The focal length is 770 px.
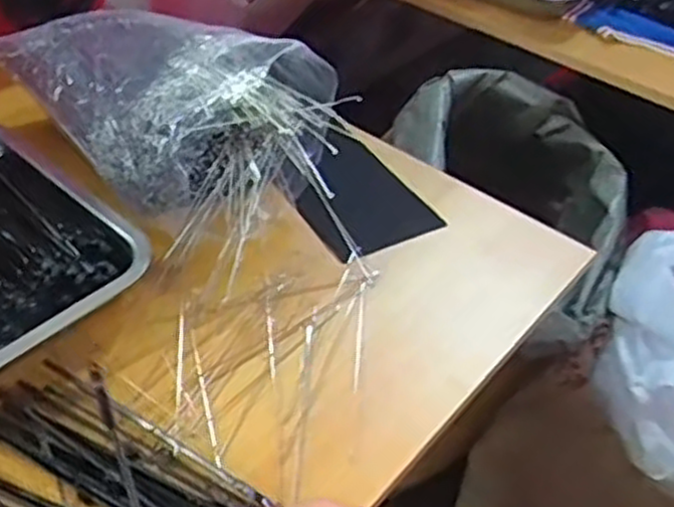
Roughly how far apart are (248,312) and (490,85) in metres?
0.541

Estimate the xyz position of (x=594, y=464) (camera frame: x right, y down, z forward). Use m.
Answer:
(0.238, 0.196, 0.803)

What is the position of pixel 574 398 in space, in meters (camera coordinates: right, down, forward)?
(0.236, 0.144, 0.851)

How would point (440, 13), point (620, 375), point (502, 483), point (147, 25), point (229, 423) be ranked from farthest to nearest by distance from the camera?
point (440, 13), point (502, 483), point (620, 375), point (147, 25), point (229, 423)

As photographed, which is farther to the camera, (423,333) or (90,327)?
(423,333)

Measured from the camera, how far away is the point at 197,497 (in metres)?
0.442

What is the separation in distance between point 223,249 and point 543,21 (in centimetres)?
60.1

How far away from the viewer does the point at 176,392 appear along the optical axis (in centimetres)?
48.8

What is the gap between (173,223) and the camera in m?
0.582

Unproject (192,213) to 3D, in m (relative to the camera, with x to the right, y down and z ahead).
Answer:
(-0.111, -0.030, 0.584)

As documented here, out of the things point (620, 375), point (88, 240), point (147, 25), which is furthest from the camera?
point (620, 375)

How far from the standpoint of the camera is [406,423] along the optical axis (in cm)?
68.2

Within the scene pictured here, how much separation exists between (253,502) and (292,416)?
0.064m

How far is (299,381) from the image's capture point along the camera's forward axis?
51.5 centimetres

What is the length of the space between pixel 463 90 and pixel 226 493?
62.7cm

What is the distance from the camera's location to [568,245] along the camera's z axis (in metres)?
0.645

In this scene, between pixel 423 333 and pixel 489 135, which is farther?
pixel 489 135

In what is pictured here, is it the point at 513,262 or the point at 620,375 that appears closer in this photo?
the point at 513,262

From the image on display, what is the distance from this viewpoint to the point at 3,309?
19.27 inches

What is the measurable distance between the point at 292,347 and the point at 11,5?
17.80 inches

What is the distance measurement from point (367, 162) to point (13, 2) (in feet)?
1.252

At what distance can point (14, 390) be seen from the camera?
474 mm

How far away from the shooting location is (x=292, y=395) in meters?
0.505
